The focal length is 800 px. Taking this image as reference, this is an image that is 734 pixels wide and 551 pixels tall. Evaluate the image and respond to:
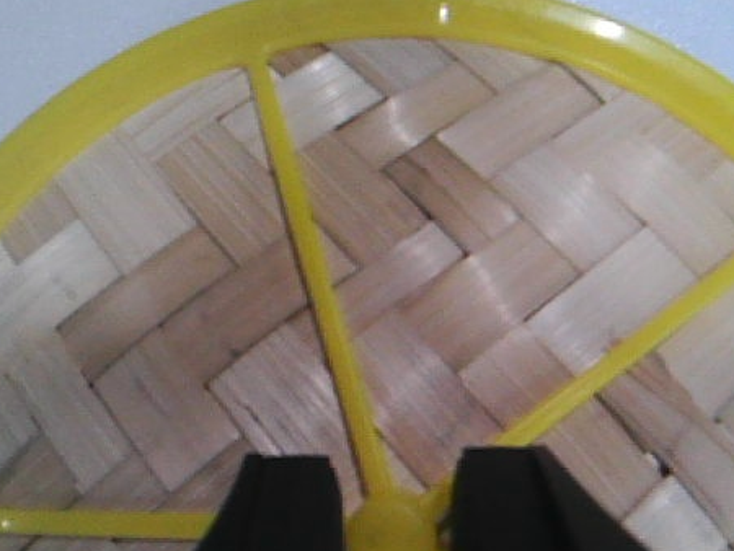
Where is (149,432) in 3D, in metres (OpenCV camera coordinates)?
(-0.040, 0.029, 0.148)

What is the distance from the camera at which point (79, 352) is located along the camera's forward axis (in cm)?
15.4

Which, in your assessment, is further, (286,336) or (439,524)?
(286,336)

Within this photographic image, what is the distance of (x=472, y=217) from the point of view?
0.161 meters

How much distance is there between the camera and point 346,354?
0.149 metres

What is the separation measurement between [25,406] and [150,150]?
55mm

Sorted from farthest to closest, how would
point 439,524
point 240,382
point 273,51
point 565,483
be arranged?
point 273,51, point 240,382, point 439,524, point 565,483

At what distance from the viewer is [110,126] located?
167mm

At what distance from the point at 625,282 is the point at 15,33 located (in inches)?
10.11

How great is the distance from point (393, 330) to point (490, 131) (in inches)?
1.93

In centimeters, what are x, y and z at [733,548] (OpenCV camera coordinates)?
(6.5, 4.9, 14.2)

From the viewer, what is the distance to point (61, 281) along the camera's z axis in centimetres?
15.9

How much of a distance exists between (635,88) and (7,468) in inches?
5.79

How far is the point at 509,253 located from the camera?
0.159 meters

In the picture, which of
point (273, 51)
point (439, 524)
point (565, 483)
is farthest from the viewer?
point (273, 51)

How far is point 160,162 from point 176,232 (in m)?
0.016

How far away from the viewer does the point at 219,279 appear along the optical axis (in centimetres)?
15.6

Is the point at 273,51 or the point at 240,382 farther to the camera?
the point at 273,51

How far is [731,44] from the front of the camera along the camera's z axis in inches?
12.53

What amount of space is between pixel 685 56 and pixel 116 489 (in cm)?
14.7

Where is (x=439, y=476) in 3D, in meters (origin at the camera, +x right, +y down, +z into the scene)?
(0.013, 0.035, 0.140)

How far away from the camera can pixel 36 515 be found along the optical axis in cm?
14.6

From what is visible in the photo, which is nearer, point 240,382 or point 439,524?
point 439,524
